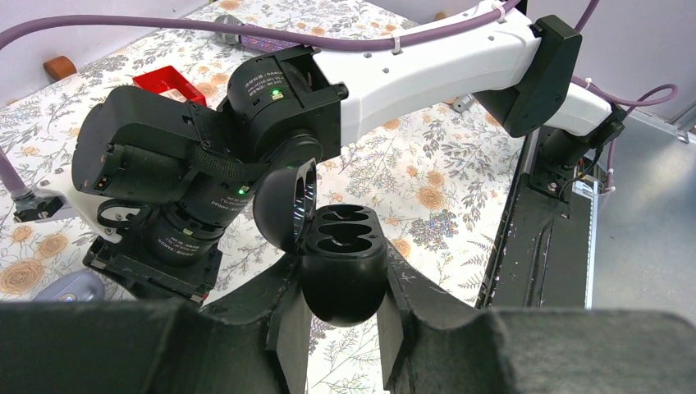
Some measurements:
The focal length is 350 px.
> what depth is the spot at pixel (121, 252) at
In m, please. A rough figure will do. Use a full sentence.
From the lens, the spot at pixel (121, 252) is about 0.27 m away.
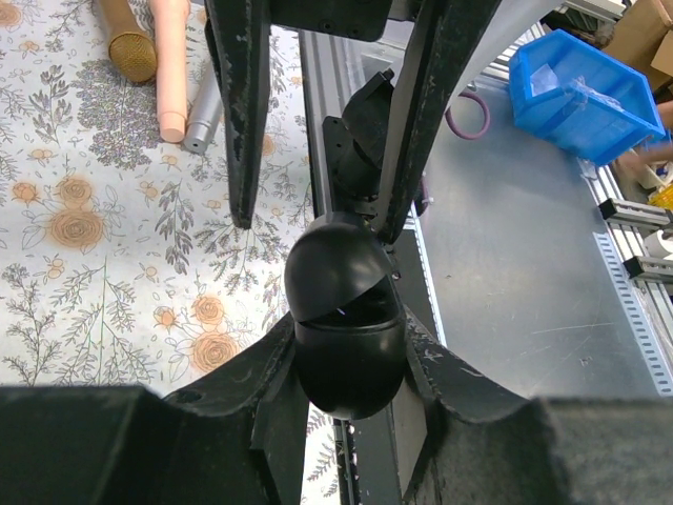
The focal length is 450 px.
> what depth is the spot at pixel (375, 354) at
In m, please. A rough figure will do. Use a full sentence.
From the lens, the spot at pixel (375, 354) is about 0.09 m away.
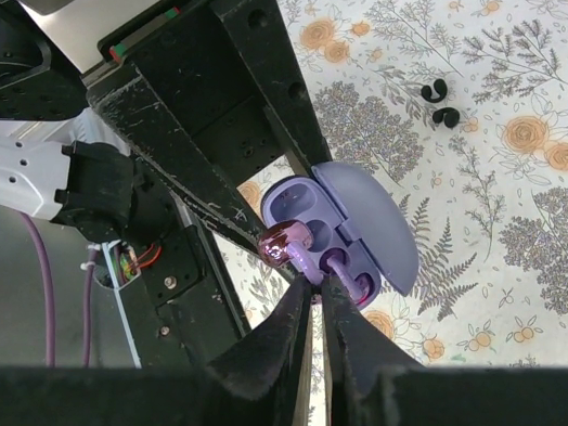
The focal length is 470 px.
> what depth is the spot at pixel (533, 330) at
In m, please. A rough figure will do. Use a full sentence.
From the lens, the spot at pixel (533, 330) is about 0.38 m away.
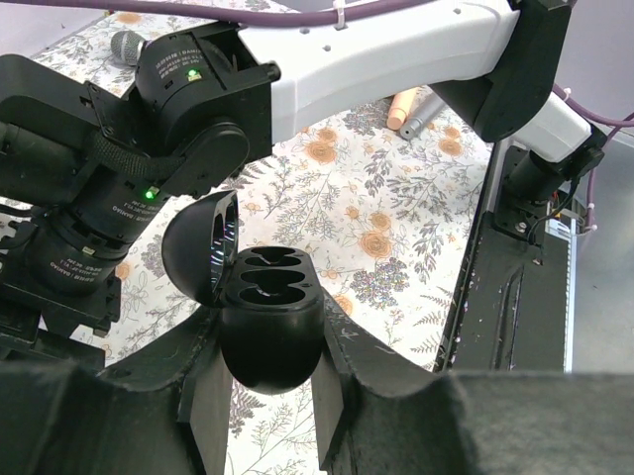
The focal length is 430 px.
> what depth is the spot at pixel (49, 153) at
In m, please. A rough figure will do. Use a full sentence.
From the lens, the spot at pixel (49, 153) is about 0.20 m away.
